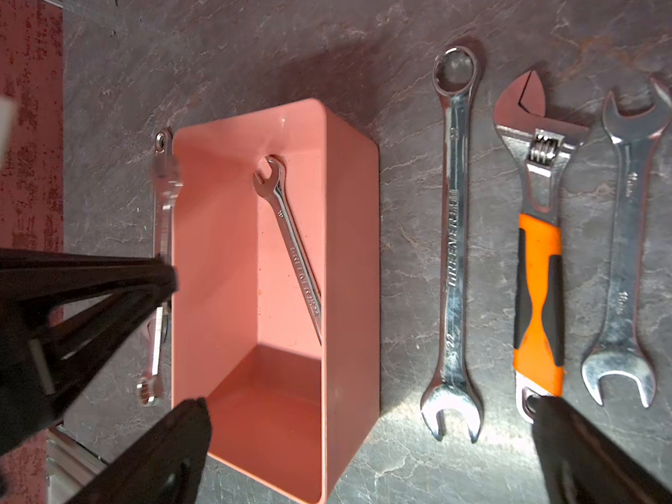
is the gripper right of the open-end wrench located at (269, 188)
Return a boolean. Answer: true
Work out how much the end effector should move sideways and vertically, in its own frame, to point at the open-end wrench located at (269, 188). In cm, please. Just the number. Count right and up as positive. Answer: [-9.6, -3.8]
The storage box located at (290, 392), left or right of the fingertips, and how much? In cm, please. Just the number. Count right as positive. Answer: -7.3
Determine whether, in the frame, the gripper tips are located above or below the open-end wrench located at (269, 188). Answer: below
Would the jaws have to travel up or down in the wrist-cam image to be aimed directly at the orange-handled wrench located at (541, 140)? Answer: up
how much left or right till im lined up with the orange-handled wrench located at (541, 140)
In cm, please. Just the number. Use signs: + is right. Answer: 10.8
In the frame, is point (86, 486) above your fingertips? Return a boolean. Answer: false
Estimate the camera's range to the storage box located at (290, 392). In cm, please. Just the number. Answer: 33.3
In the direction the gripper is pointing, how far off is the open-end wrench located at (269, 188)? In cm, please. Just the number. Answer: 25.3
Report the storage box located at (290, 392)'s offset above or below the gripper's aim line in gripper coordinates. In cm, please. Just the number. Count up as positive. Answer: -19.6
